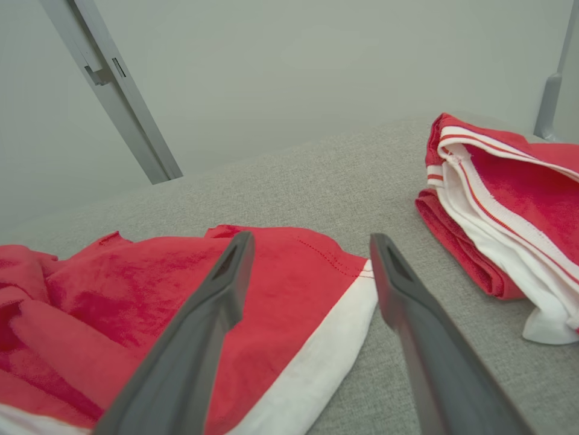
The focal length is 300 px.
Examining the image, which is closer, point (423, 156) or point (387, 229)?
point (387, 229)

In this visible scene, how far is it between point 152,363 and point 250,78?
630 mm

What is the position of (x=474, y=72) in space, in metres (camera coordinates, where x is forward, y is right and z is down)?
(0.667, 0.432, -0.339)

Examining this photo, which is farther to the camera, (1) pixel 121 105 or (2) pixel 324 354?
(1) pixel 121 105

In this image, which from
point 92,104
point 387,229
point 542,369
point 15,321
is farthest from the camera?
point 92,104

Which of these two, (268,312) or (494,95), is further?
(494,95)

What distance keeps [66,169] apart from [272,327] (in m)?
0.704

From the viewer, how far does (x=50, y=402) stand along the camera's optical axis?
0.487 feet

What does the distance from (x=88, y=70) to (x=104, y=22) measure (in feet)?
0.310

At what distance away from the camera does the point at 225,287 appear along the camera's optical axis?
83 millimetres

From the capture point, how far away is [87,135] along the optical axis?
2.043ft

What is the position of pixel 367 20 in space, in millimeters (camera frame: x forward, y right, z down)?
(577, 155, -392)

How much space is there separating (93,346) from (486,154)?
0.256m

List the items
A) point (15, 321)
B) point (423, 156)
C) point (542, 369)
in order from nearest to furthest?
point (542, 369)
point (15, 321)
point (423, 156)

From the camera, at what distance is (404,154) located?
12.07 inches

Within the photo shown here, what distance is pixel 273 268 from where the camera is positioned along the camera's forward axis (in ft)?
0.617

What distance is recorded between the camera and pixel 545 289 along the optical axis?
0.144 m

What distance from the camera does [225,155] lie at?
691mm

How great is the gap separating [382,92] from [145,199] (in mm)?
552

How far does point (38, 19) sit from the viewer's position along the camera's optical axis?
50.4 centimetres

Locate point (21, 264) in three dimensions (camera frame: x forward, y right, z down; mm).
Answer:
(193, -173, 30)

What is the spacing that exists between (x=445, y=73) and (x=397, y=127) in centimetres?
42.0

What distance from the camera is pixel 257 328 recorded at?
0.536 ft
